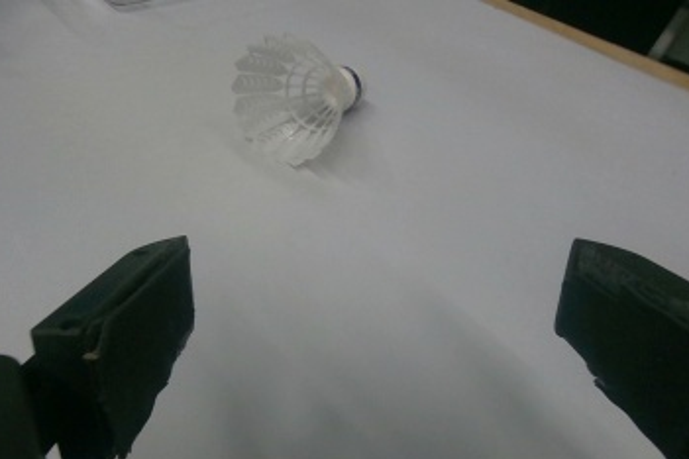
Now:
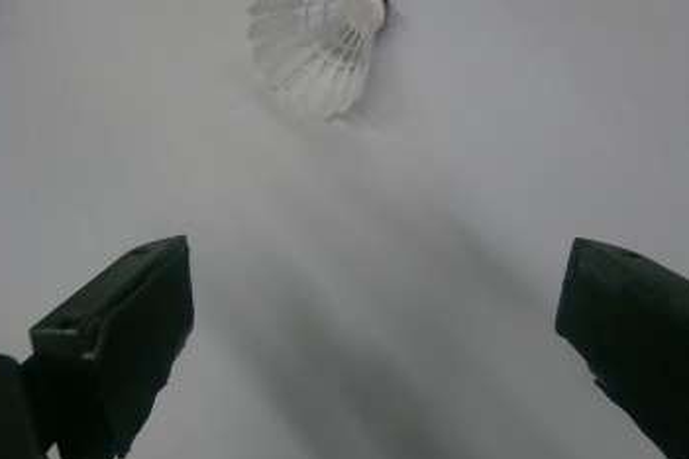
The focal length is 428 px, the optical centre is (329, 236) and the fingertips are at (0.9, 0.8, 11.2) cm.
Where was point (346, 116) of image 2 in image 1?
[315, 168]
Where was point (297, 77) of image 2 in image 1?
[272, 134]
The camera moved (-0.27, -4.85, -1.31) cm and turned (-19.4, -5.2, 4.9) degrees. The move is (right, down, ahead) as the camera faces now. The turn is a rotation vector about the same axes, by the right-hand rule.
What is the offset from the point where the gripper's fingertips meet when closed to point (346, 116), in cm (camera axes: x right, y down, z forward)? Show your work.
Same point in image 1: (315, 168)
Lens distortion: small
Corrected for the turn = (315, 168) rotated by (19.4, 5.2, -4.9) degrees = (342, 4)
Shift in y = 4 − 116 = -112 px
Pixels from centre = 4 − 236 = -232 px
Depth = (focal length × move down − pixels from centre × move ahead) ÷ shift = (428 × (-4.85) − (-232) × (-1.31)) ÷ (-112) = (-2075.8 − 303.92) ÷ (-112) = -2379.72 ÷ (-112) = 21.2 cm
Right of the camera = (x − centre x) × depth ÷ focal length = (346 − 329) × 21.2 ÷ 428 = 0.8 cm
Down from the camera = (y − centre y) × depth ÷ focal length = (116 − 236) × 21.2 ÷ 428 = -5.9 cm
Offset = (right, down, depth) − fingertips = (0.8, -5.9, 21.2) − (0.9, 0.8, 11.2) = (-0.1, -6.7, 10.0) cm
Would closing now pinch that exact spot? no
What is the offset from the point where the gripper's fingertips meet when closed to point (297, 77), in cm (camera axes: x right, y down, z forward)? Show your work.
Same point in image 1: (272, 134)
Lens distortion: small
Corrected for the turn = (272, 134) rotated by (19.4, 5.2, -4.9) degrees = (289, -33)
Shift in y = -33 − 77 = -110 px
Pixels from centre = -33 − 236 = -269 px
Depth = (focal length × move down − pixels from centre × move ahead) ÷ shift = (428 × (-4.85) − (-269) × (-1.31)) ÷ (-110) = (-2075.8 − 352.39) ÷ (-110) = -2428.19 ÷ (-110) = 22.1 cm
Right of the camera = (x − centre x) × depth ÷ focal length = (297 − 329) × 22.1 ÷ 428 = -1.7 cm
Down from the camera = (y − centre y) × depth ÷ focal length = (77 − 236) × 22.1 ÷ 428 = -8.2 cm
Offset = (right, down, depth) − fingertips = (-1.7, -8.2, 22.1) − (0.9, 0.8, 11.2) = (-2.6, -9.0, 10.9) cm
Would closing now pinch that exact spot? no
